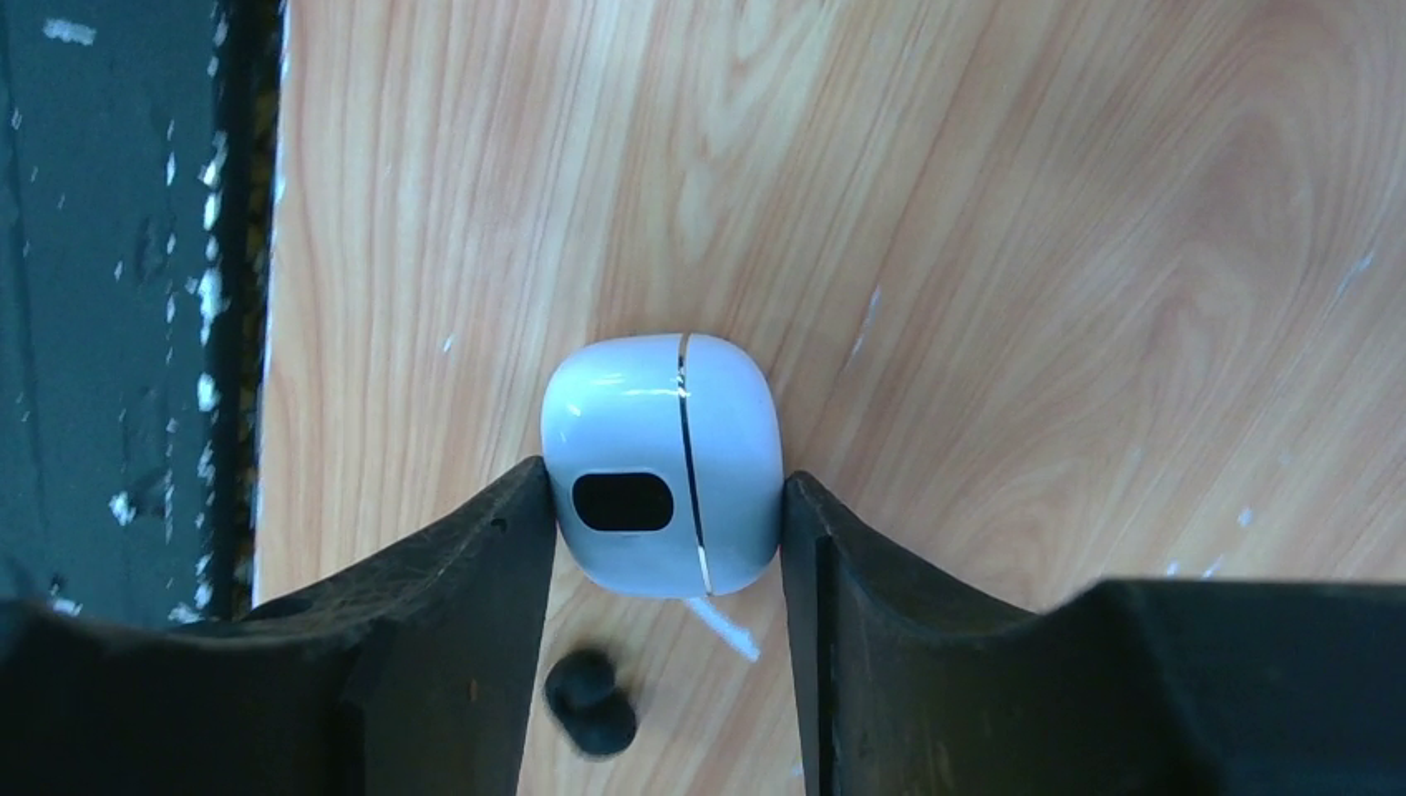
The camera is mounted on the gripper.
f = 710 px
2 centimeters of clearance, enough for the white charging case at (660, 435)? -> No
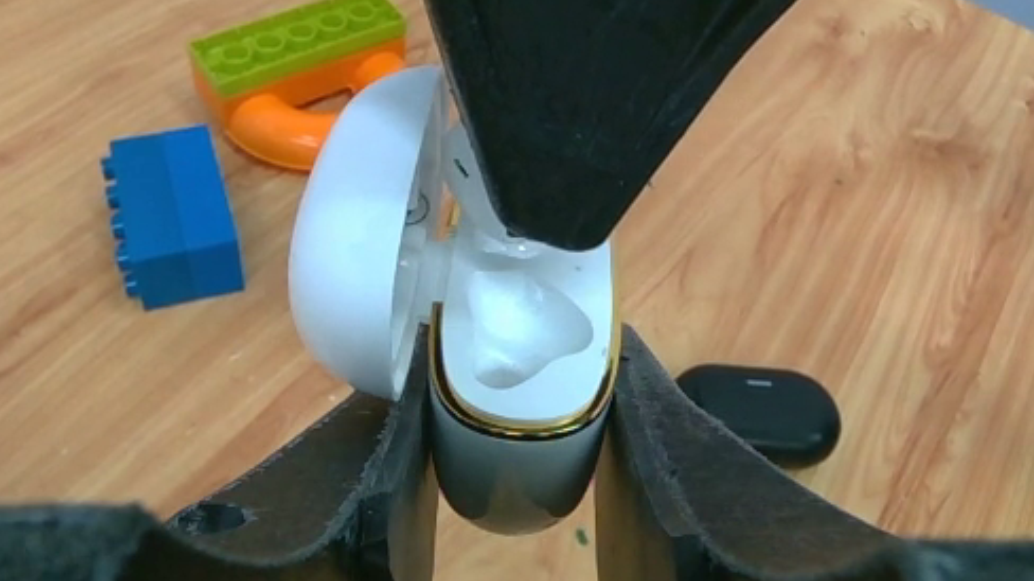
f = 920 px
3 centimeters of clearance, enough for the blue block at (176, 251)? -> No
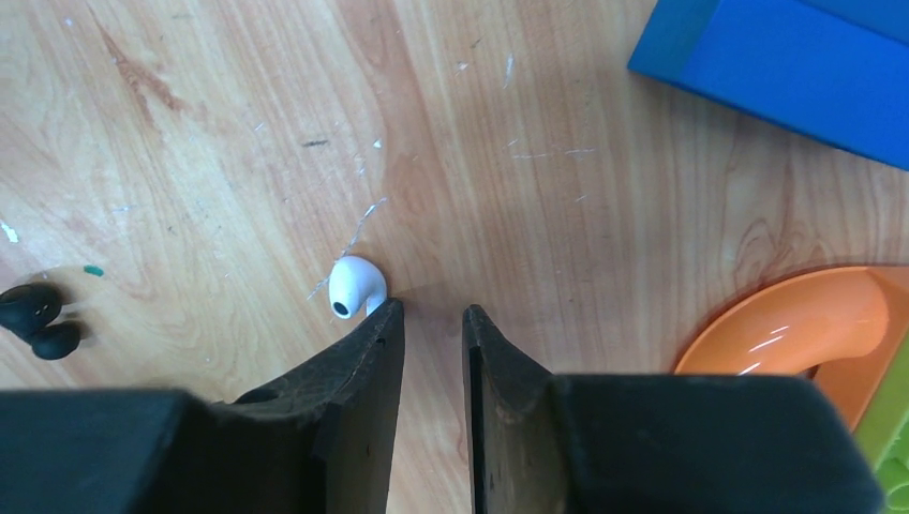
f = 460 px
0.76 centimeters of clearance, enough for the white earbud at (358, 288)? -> No
